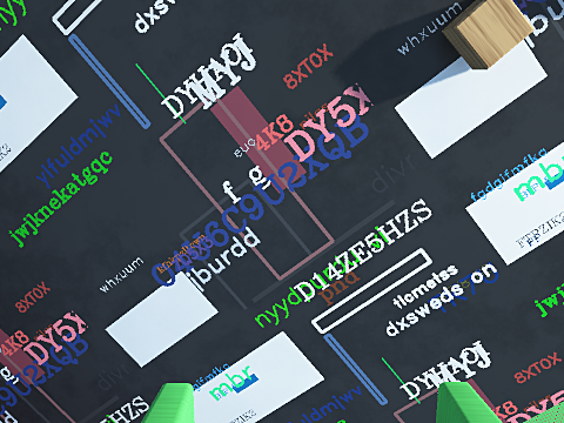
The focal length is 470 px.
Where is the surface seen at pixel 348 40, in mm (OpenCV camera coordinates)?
(53, -136, 379)

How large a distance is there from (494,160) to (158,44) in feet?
0.97

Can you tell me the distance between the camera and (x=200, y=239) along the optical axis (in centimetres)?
43.9

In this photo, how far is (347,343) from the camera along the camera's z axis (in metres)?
0.46

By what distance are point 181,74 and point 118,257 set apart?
0.601 ft

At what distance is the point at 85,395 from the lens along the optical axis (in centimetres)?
50.3

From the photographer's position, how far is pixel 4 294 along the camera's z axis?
47.5 cm

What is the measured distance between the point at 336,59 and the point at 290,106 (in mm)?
53

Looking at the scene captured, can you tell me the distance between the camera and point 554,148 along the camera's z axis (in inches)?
15.31

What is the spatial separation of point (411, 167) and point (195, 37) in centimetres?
21.0

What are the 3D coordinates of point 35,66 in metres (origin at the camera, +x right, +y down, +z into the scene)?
(-0.211, -0.125, 0.407)

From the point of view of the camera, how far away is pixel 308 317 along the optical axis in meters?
0.45

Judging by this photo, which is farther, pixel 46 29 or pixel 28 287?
pixel 28 287

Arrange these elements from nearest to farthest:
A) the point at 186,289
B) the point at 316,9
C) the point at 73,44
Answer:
the point at 316,9 → the point at 73,44 → the point at 186,289

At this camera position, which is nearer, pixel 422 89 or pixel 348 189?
pixel 422 89

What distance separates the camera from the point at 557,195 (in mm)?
399

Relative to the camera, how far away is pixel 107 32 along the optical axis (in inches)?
15.49
